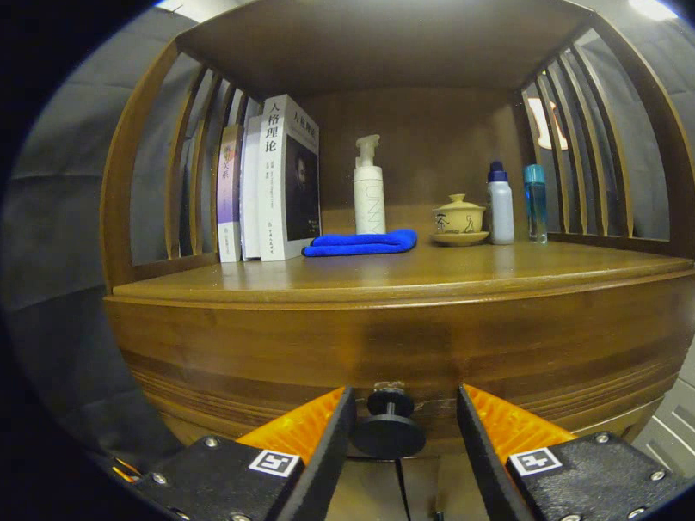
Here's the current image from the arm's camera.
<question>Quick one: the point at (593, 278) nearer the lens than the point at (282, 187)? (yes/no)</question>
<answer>yes</answer>
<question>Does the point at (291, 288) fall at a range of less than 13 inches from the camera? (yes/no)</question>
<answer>yes</answer>
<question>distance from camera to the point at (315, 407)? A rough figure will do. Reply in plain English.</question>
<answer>Somewhere near 5 inches.</answer>
